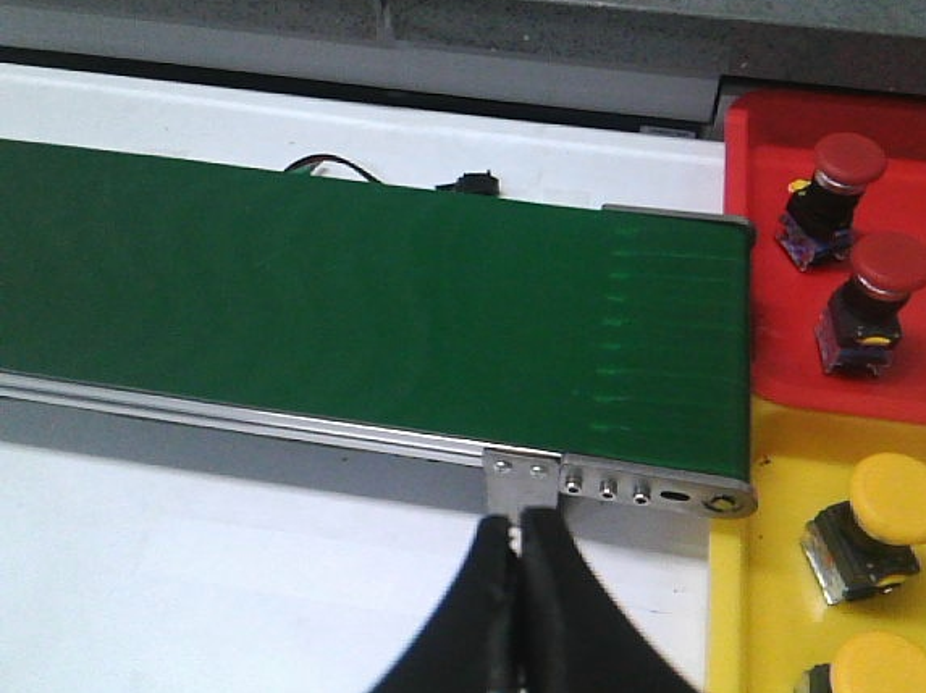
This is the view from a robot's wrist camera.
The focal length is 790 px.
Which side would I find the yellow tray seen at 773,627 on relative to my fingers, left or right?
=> right
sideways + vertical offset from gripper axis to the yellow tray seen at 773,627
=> 11.0 centimeters right, 16.3 centimeters down.
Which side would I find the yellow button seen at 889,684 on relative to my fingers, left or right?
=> right
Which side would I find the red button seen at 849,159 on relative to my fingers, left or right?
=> right
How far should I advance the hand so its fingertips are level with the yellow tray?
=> Approximately 19.1 centimeters.
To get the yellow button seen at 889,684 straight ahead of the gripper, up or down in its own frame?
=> Down.
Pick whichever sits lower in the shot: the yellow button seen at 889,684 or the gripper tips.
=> The yellow button seen at 889,684.
